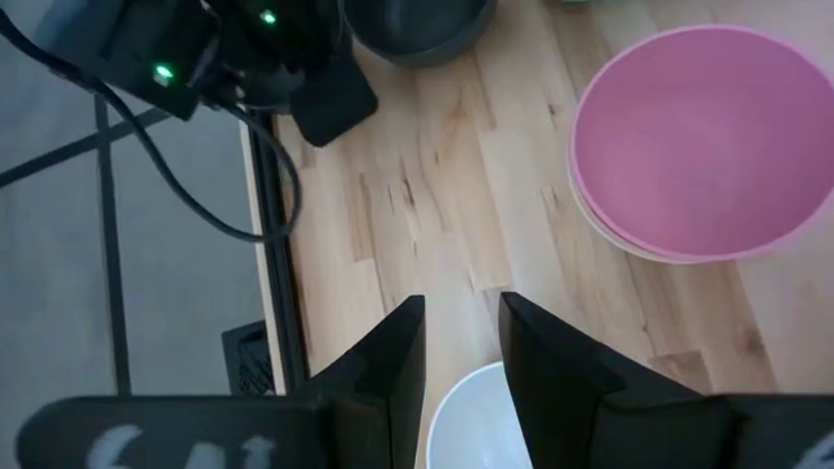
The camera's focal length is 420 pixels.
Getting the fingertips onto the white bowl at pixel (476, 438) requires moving 3.6 cm right, 22.4 cm down and 18.0 cm forward.
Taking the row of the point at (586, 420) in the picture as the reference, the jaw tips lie above it.
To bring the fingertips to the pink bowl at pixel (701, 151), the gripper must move 19.3 cm right, 1.1 cm up and 21.1 cm forward.
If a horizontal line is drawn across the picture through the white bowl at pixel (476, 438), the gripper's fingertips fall above it.
